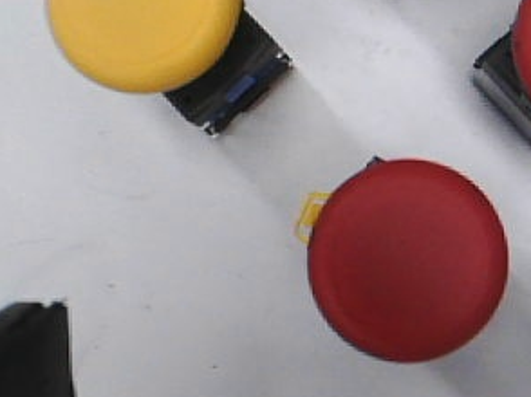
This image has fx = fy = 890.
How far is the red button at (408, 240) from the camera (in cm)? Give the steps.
Actual span: about 3.8 cm
Opposite edges: (408, 161), (408, 361)
Span in the image = 361 - 161 = 200 px
Depth = focal length * actual span / span in the image = 890 * 3.8 / 200 = 16.9 cm
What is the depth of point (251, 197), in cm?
24.4
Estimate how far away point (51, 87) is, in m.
0.248
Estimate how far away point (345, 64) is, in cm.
24.6
